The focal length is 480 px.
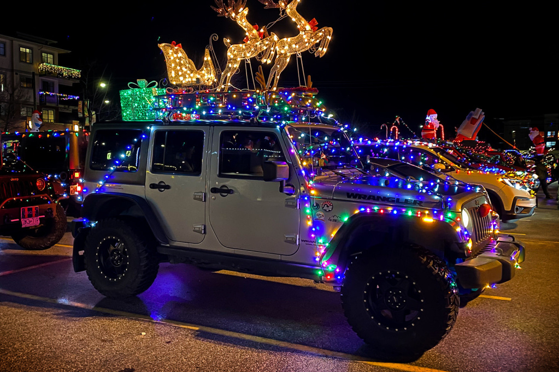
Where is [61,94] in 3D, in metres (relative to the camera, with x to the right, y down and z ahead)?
(-19.71, -8.28, 43.02)

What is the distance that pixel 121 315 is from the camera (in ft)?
16.8

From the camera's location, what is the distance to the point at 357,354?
4217 millimetres

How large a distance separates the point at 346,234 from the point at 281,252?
0.73m

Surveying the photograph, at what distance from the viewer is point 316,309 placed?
5406 mm

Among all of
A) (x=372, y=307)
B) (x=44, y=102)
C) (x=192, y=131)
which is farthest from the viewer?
(x=44, y=102)

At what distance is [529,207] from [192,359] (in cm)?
882

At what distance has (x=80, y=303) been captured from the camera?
5.49 meters

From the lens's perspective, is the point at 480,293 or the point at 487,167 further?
the point at 487,167

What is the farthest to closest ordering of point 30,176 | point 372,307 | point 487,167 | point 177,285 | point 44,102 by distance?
point 44,102 → point 487,167 → point 30,176 → point 177,285 → point 372,307

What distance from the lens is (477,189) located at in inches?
190

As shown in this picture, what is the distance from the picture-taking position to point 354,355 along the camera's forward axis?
420 centimetres

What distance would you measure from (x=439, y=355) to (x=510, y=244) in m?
1.46

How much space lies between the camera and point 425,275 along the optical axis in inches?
159

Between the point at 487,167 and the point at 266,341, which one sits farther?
the point at 487,167

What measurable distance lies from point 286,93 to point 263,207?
4.41 ft

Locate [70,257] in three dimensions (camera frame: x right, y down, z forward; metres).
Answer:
(-3.44, 1.17, 7.89)

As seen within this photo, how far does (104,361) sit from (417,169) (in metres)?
8.42

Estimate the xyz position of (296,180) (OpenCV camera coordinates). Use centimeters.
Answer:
(16, -5, 462)

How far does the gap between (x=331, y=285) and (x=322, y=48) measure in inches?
188

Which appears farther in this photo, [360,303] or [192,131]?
[192,131]

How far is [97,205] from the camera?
18.7ft

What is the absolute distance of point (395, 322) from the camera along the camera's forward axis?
4.20 m
